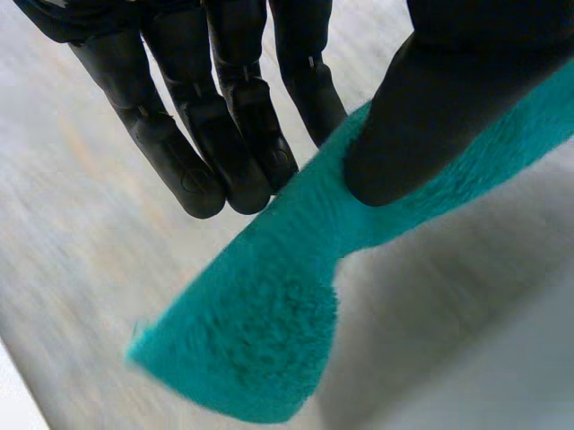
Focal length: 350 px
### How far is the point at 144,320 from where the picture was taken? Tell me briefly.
Maybe 48.2 cm.

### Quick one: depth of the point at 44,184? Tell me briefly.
Roughly 52.7 cm from the viewpoint.

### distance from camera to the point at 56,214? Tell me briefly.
Depth: 51.7 cm.

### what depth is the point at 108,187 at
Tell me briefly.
Approximately 52.1 cm.

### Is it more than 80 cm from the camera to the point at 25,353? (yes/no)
no

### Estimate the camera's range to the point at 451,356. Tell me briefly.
Maybe 47.2 cm.

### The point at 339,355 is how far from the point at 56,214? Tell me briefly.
roughly 46.3 cm

